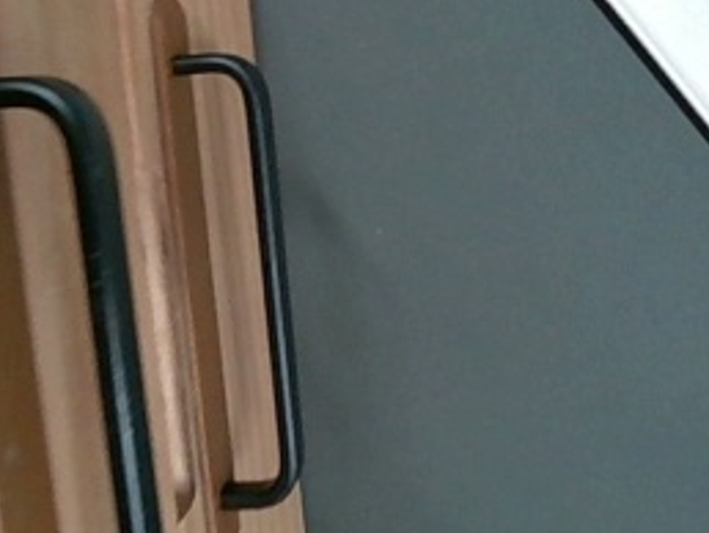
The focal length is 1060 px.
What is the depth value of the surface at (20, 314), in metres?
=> About 0.253 m.
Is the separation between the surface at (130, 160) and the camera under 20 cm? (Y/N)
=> N
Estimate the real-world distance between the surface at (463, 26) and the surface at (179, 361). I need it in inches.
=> Looks like 8.3 in.
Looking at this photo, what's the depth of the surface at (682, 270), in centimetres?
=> Its depth is about 49.1 cm.
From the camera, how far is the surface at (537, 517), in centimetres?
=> Looks like 52.8 cm.
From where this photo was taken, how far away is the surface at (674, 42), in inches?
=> 18.4 in, roughly.
